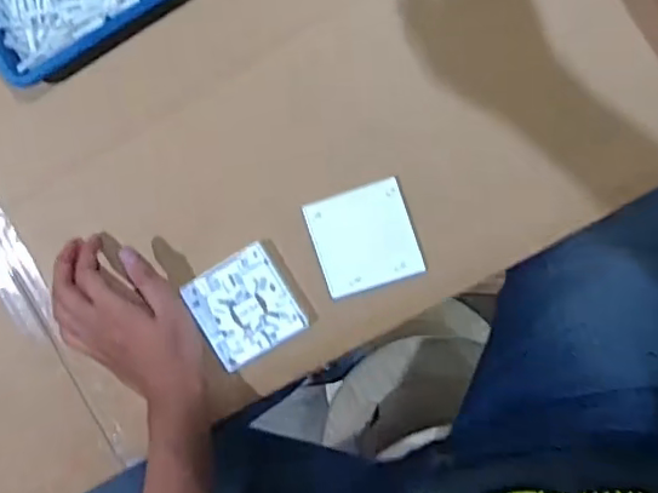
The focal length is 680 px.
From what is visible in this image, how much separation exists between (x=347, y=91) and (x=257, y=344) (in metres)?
0.243

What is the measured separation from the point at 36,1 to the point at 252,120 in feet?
0.717

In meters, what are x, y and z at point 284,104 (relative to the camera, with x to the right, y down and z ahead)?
(-0.041, -0.130, 0.611)

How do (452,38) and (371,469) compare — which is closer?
(452,38)

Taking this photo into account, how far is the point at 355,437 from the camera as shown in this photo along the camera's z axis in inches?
41.39

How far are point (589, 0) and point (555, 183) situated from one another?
157 millimetres

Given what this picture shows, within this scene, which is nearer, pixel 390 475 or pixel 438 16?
pixel 438 16

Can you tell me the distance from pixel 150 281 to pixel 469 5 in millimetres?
361

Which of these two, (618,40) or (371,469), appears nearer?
(618,40)

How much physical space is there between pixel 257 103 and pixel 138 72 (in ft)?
0.376

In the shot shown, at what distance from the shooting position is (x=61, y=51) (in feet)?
1.852

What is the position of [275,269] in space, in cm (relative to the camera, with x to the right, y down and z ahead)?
(-4.9, 2.0, 61.4)

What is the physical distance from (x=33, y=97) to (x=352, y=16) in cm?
30.3

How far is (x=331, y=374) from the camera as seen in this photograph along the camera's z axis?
1116 millimetres

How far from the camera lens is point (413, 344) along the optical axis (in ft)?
3.407

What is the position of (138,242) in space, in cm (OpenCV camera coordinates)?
(-17.5, -0.3, 61.4)

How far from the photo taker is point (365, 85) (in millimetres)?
604

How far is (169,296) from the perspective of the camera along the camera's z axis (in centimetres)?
58.2

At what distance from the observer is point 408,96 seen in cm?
60.0

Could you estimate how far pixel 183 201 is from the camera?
617mm

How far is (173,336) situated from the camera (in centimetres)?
57.5
